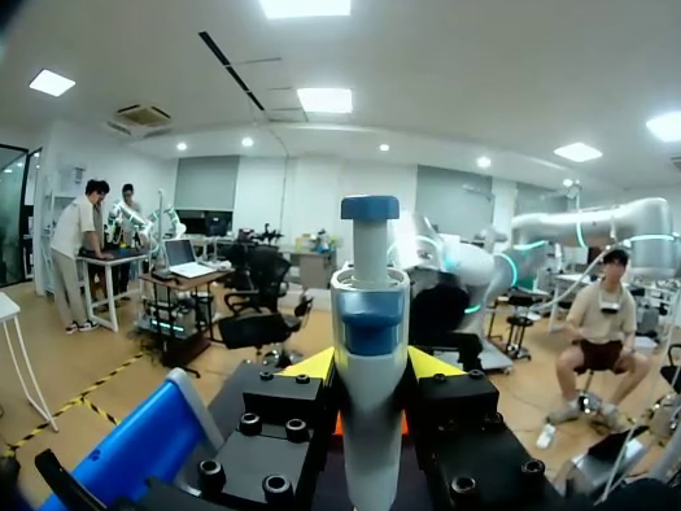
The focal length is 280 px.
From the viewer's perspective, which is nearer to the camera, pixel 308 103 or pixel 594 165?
pixel 308 103

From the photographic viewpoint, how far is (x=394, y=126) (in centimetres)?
357.5

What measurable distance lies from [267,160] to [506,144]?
4466 millimetres

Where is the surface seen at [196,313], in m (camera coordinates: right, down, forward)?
(-1.402, 0.560, 2.372)

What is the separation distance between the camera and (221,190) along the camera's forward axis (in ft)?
17.775

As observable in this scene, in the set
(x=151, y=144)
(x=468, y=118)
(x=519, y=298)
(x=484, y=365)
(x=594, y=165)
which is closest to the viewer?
(x=484, y=365)

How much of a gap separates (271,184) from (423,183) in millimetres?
3082

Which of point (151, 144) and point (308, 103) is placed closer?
point (308, 103)

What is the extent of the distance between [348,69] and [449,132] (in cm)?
202.3

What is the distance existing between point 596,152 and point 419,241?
4423 millimetres

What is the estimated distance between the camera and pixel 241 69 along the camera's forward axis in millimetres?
2082

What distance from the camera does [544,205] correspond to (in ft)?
16.595

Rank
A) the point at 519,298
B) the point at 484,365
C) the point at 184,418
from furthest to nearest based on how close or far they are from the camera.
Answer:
the point at 519,298 > the point at 484,365 > the point at 184,418

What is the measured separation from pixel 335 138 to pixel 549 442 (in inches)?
174.29

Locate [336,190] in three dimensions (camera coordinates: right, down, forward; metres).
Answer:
(-0.083, -1.238, 5.132)

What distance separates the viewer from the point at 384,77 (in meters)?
2.211

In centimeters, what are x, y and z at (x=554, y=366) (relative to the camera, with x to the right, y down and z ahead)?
(210.4, 115.6, 198.2)

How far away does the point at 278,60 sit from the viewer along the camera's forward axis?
1968 millimetres

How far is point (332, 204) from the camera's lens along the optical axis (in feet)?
16.905

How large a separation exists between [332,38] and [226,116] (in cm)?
228.8

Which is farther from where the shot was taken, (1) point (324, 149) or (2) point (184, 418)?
(1) point (324, 149)

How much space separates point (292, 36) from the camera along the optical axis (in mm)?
1621

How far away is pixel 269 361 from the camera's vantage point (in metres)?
2.186
